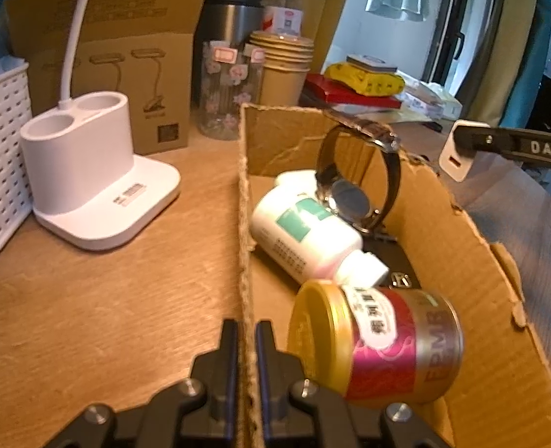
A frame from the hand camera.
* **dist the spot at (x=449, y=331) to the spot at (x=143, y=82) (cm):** 28
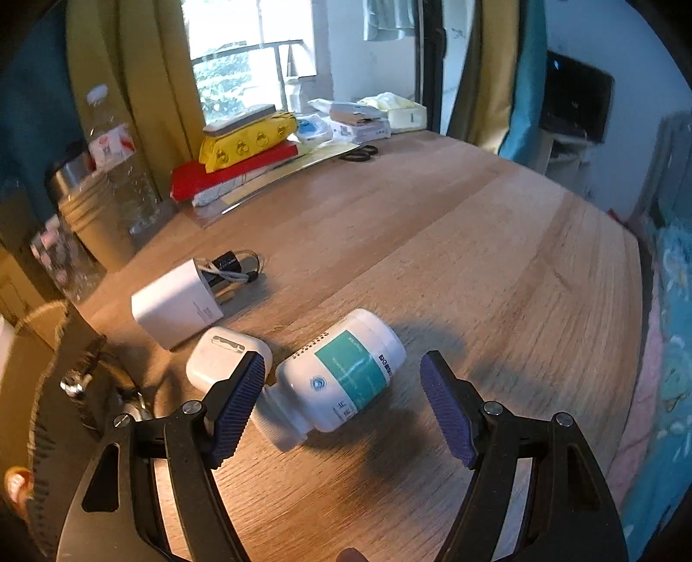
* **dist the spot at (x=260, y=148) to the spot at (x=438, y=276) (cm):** 28
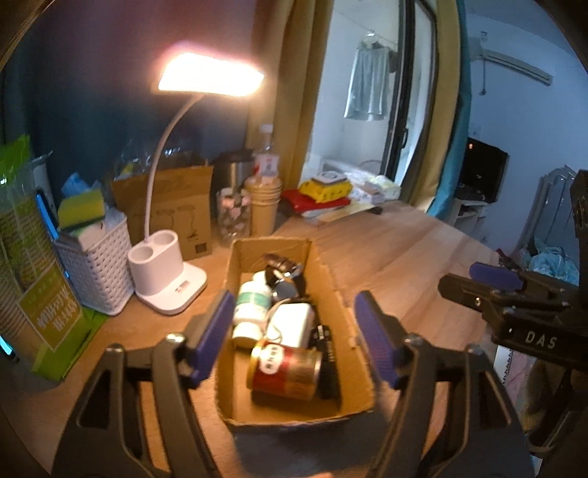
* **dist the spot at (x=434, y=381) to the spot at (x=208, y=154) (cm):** 48
